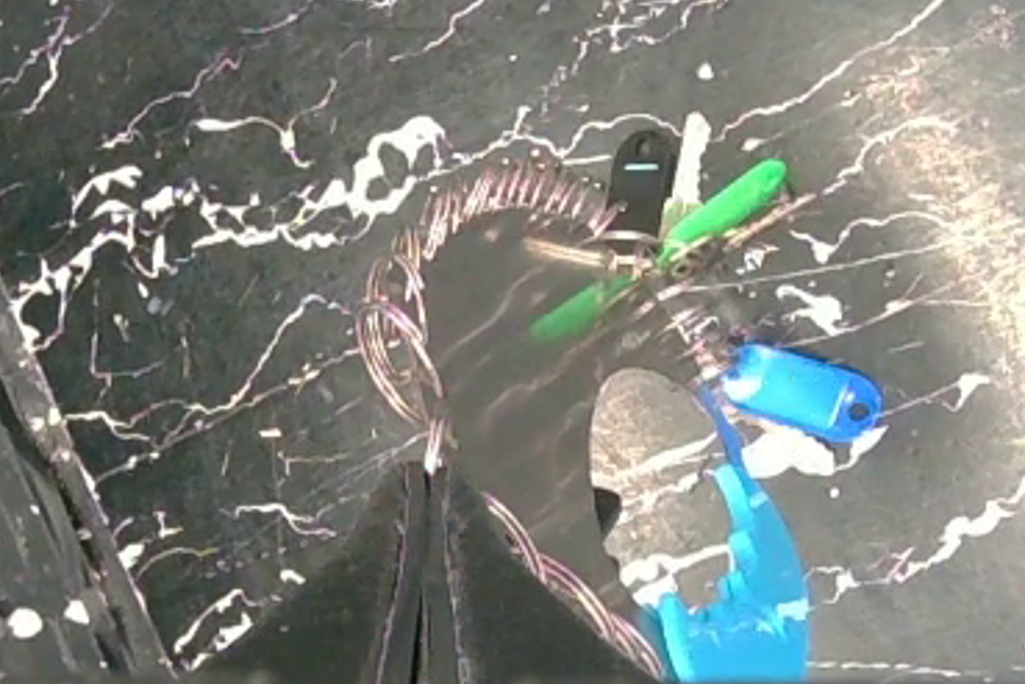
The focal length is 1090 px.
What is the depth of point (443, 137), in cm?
37.6
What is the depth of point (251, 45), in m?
0.400
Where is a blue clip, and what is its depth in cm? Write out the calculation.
Location: (793, 390)
Opposite edges: (730, 369), (875, 417)
Size in pixels = √((875 − 730)² + (417 − 369)²) = 153 px
Real size ≈ 4.7 cm
Distance = focal length × real size / size in pixels = 1090 × 4.7 / 153 = 33.5 cm
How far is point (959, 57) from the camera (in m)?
0.314
